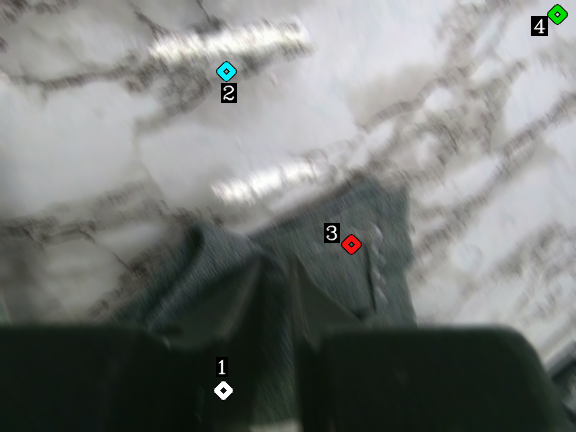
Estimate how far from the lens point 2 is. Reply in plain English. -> Estimated at 12.7 centimetres.
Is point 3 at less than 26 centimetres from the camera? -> Yes
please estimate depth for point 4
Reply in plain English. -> I'd estimate 20.9 centimetres.
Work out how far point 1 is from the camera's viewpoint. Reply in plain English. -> Somewhere near 6.4 centimetres.
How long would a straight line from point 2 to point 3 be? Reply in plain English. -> 10.1 centimetres
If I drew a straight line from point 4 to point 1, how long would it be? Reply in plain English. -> 27.3 centimetres or so.
